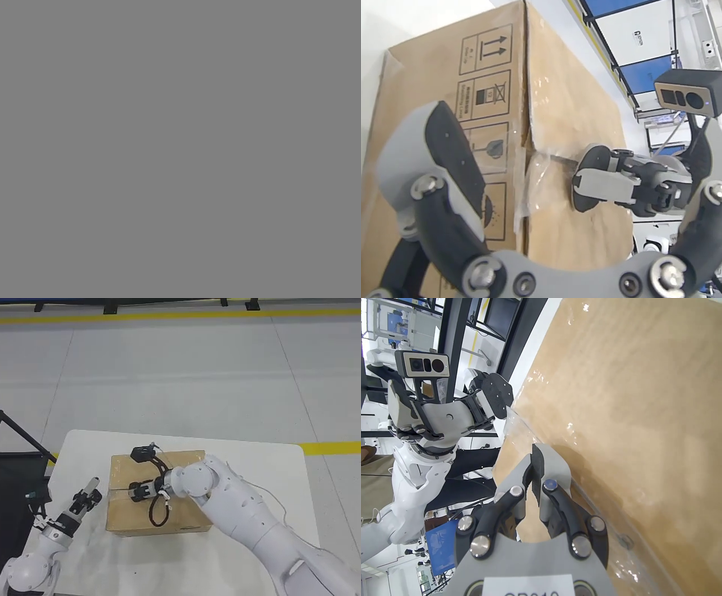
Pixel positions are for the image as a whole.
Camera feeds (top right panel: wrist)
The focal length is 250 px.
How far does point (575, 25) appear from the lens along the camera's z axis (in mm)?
2677

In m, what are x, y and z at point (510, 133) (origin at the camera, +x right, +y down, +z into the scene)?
(-0.020, -0.011, 0.171)

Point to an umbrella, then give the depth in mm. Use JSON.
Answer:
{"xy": [489, 147], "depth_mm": 177}

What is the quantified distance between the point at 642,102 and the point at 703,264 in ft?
19.541

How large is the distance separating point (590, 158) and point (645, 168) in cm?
5.1

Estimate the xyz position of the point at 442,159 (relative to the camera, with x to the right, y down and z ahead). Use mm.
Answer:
(-33, 3, 91)

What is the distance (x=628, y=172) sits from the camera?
225 mm

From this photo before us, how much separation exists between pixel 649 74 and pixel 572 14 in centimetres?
232.5

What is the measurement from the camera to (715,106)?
19.3cm

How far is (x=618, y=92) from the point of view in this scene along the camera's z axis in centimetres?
431.6

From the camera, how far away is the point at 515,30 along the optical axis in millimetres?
180

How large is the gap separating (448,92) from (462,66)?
23 mm

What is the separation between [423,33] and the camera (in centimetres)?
29.2

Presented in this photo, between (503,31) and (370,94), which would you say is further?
(370,94)

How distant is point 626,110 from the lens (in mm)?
4784

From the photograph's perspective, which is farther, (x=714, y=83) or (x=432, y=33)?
(x=432, y=33)

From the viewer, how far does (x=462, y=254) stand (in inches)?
2.92

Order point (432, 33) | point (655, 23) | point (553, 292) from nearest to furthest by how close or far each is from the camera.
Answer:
point (553, 292) < point (432, 33) < point (655, 23)

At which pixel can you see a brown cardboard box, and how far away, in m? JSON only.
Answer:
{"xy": [572, 102], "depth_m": 0.246}
